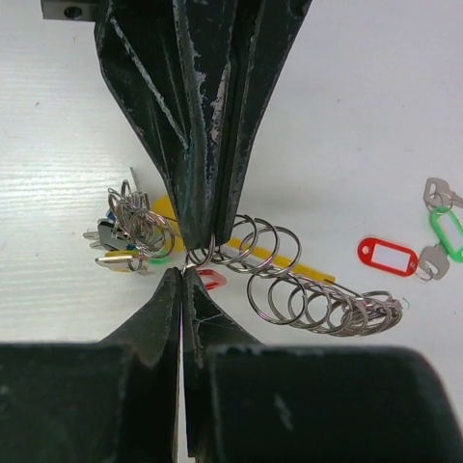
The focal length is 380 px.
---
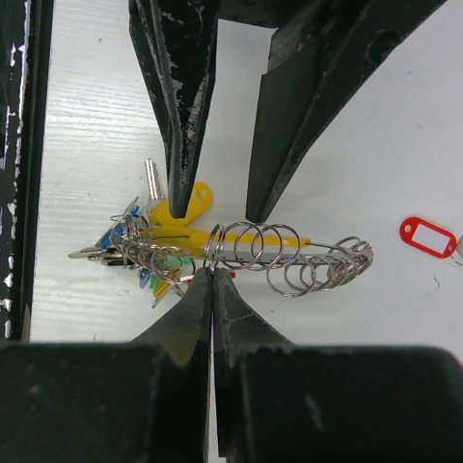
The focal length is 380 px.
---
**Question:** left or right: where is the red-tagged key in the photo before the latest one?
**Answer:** Right.

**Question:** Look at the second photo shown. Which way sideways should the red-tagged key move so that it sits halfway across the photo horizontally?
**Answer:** Left.

